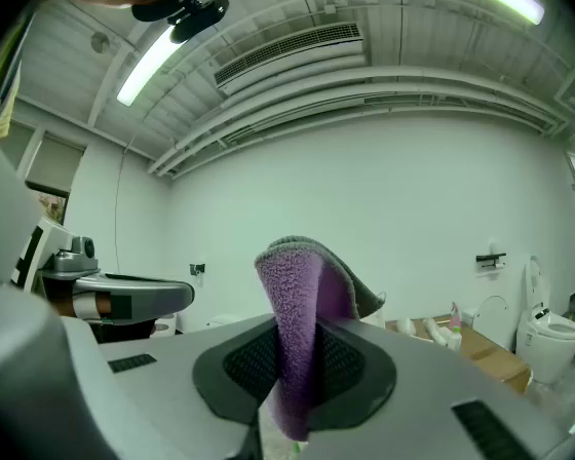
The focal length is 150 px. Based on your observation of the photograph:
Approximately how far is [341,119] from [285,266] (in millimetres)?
1754

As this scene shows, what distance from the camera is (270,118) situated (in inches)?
58.71

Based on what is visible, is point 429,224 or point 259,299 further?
point 259,299

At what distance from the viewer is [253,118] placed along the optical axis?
1.39 metres

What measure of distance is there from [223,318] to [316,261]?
4.652 ft

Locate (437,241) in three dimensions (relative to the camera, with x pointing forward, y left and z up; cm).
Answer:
(87.9, -114.0, -8.0)

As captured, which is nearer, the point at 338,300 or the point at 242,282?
the point at 338,300

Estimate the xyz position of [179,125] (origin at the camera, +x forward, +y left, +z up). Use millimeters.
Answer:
(1695, 1502, 1432)

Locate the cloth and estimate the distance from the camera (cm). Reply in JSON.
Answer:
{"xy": [301, 291], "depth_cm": 8.6}

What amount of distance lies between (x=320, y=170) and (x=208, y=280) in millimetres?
1691

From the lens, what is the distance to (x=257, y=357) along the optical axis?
6.9 cm

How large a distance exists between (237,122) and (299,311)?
6.164 ft

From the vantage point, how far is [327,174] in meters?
1.34

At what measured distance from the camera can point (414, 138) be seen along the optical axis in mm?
1066

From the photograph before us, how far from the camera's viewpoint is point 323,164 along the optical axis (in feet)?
4.48

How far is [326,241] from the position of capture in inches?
48.42

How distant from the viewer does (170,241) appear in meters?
2.13

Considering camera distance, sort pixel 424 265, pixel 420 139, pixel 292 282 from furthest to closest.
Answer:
pixel 420 139
pixel 424 265
pixel 292 282
